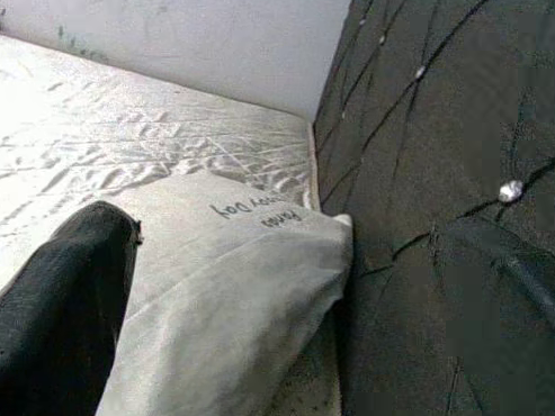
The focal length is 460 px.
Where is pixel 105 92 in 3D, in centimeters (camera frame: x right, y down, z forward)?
(-46.7, -31.2, 121.0)

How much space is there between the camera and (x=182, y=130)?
113.0cm

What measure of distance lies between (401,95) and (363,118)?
0.174 m

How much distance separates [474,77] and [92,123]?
0.854 meters

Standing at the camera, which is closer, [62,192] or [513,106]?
[513,106]

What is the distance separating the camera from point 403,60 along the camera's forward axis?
0.680 m

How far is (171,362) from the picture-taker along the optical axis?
0.351 meters

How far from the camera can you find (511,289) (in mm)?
76

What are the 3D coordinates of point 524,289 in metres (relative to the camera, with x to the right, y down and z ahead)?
(0.038, 0.013, 0.074)

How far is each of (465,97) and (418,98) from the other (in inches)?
4.99

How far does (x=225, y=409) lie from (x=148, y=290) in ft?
0.393

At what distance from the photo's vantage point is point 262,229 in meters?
0.546

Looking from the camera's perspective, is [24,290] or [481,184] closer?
[24,290]

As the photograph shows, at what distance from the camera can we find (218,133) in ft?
3.877

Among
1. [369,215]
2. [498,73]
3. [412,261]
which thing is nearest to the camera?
[498,73]

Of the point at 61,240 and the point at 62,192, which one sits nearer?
the point at 61,240

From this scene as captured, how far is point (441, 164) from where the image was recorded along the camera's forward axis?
0.467 meters

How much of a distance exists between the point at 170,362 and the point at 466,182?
0.292 m

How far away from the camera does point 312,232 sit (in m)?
0.610

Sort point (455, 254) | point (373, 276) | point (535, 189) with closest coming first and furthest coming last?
point (455, 254) < point (535, 189) < point (373, 276)

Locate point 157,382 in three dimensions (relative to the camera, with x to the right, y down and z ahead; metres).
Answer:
(-0.090, 0.130, 0.334)

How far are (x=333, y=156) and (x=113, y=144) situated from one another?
47.7cm

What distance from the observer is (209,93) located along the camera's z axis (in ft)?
4.632
